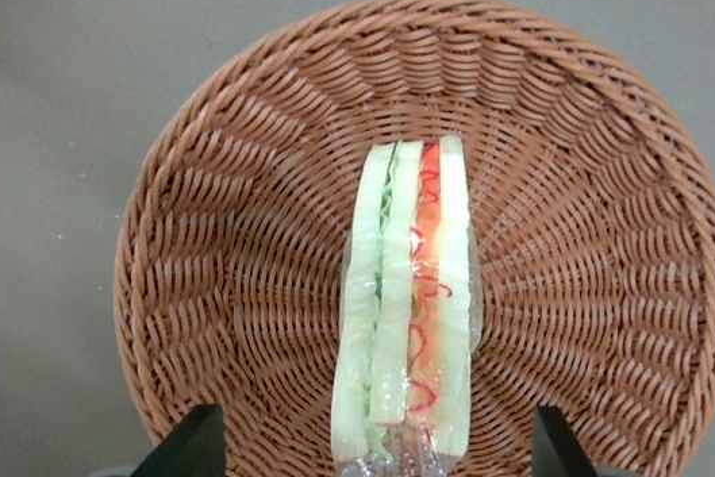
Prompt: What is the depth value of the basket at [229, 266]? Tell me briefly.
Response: Roughly 0.287 metres.

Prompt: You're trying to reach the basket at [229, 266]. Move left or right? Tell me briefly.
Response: Left, no doubt.

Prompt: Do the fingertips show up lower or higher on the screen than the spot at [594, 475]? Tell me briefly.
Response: The fingertips are higher in the picture.

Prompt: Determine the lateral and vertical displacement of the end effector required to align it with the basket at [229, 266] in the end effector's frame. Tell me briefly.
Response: It's 0.093 metres left and 0.020 metres up.

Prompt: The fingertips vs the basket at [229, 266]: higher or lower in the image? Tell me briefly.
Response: The fingertips are lower in the image.

